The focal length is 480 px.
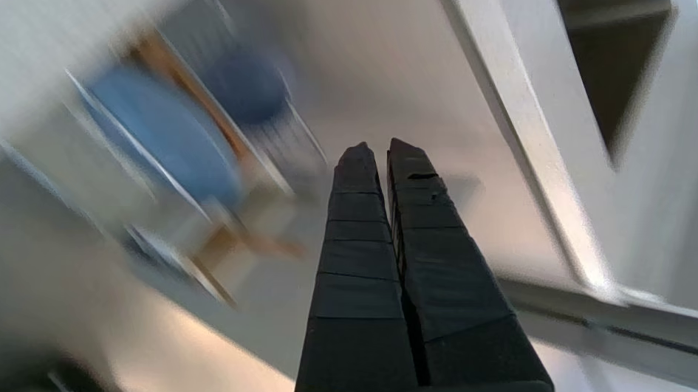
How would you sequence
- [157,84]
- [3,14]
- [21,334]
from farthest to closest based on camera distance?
[21,334]
[157,84]
[3,14]

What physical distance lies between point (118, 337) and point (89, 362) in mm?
73

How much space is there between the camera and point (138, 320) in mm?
1080

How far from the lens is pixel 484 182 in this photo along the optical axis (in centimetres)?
63.9

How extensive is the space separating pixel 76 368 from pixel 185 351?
0.24 meters

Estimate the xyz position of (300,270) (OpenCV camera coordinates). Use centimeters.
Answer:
(-6.1, 9.2, 60.2)

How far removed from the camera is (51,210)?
94.0 cm

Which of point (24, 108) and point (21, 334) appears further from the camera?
point (21, 334)

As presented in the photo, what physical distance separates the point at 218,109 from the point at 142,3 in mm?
316

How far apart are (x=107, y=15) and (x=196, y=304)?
0.54 metres

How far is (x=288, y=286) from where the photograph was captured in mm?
587

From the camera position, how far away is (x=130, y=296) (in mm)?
1063

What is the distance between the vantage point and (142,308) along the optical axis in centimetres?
108.4

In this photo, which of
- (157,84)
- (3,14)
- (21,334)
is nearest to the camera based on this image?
(3,14)

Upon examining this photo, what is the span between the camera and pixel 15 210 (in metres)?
0.90

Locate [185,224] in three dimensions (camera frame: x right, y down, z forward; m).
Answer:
(-0.180, 0.031, 0.528)

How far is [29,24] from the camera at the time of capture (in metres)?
0.19

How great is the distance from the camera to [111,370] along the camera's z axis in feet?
3.46

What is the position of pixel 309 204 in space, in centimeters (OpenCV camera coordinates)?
(-4.8, 0.9, 58.5)

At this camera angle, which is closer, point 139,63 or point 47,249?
point 139,63

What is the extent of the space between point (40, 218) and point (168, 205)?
0.52 meters

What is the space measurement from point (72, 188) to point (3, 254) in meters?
0.25
